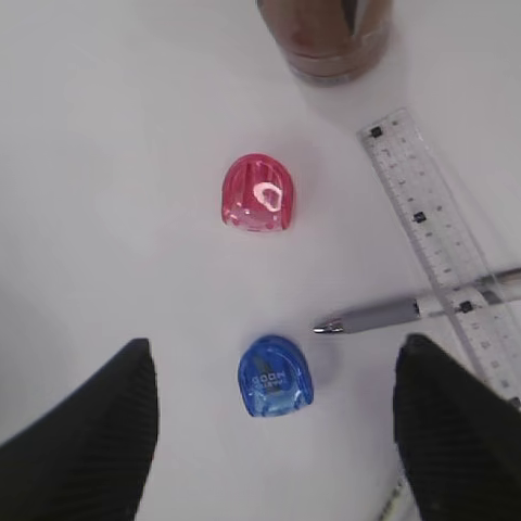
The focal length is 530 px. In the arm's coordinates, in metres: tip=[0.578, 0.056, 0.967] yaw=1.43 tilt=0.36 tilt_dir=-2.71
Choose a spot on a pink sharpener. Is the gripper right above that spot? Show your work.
Pink sharpener: at (258, 194)
Where the gripper would land: (329, 246)
Error right in the picture ≈ -0.036 m
Error up in the picture ≈ 0.029 m
Picture right, in the arm's axes = (cos(yaw), sin(yaw)) = (cos(1.43), sin(1.43)) = (0.140, 0.990)
Picture up, in the arm's axes = (-sin(yaw), cos(yaw)) = (-0.990, 0.140)
Move = error right × picture right + error up × picture up = -0.036 × (0.140, 0.990) + 0.029 × (-0.990, 0.140) = (-0.034, -0.032) m
New position = tip + move = (0.578, 0.056) + (-0.034, -0.032) = (0.544, 0.024) m
Distance to move = √((-0.034)² + (-0.032)²) = 0.047 m
Lined up (within 0.02 m)? 0.047 ≥ 0.02, so no
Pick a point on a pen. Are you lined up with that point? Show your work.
Pen: at (384, 314)
Where the gripper would land: (329, 246)
Error right in the picture ≈ 0.030 m
Error up in the picture ≈ -0.033 m
Picture right, in the arm's axes = (cos(yaw), sin(yaw)) = (cos(1.43), sin(1.43)) = (0.140, 0.990)
Picture up, in the arm's axes = (-sin(yaw), cos(yaw)) = (-0.990, 0.140)
Move = error right × picture right + error up × picture up = 0.030 × (0.140, 0.990) + (-0.033) × (-0.990, 0.140) = (0.037, 0.025) m
New position = tip + move = (0.578, 0.056) + (0.037, 0.025) = (0.615, 0.081) m
Distance to move = √(0.037² + 0.025²) = 0.045 m
Lined up (within 0.02 m)? 0.045 ≥ 0.02, so no
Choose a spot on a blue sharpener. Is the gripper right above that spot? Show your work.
Blue sharpener: at (274, 377)
Where the gripper would land: (329, 246)
Error right in the picture ≈ -0.027 m
Error up in the picture ≈ -0.066 m
Picture right, in the arm's axes = (cos(yaw), sin(yaw)) = (cos(1.43), sin(1.43)) = (0.140, 0.990)
Picture up, in the arm's axes = (-sin(yaw), cos(yaw)) = (-0.990, 0.140)
Move = error right × picture right + error up × picture up = -0.027 × (0.140, 0.990) + (-0.066) × (-0.990, 0.140) = (0.062, -0.036) m
New position = tip + move = (0.578, 0.056) + (0.062, -0.036) = (0.640, 0.020) m
Distance to move = √(0.062² + (-0.036)²) = 0.072 m
Lined up (within 0.02 m)? 0.072 ≥ 0.02, so no
